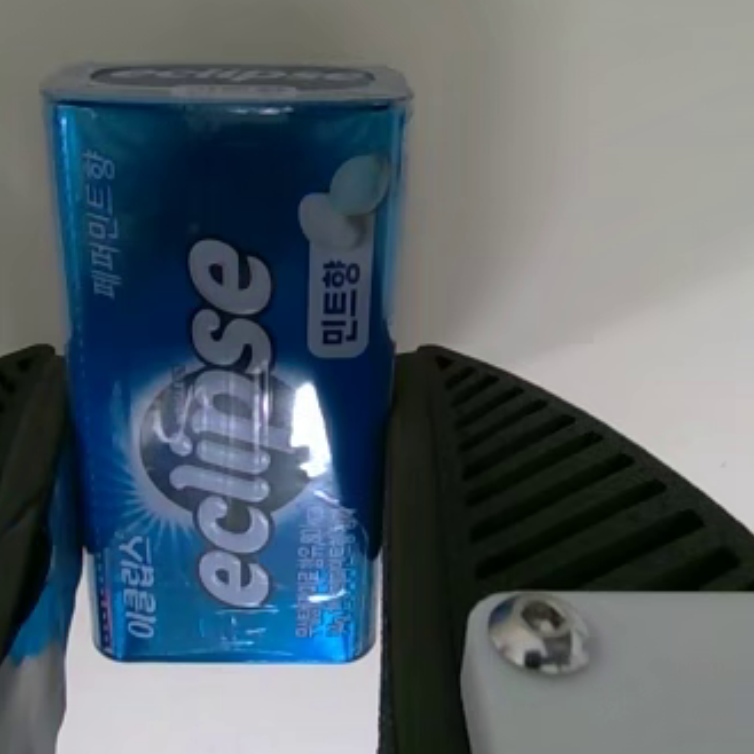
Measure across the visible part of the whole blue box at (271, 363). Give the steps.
True size ~ 3.8 cm
Endpoints: (69, 363), (393, 363)
Size in pixels = 393 - 69 = 324 px
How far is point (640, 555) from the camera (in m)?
0.08
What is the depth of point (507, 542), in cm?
8.4
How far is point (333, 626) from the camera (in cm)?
11.7
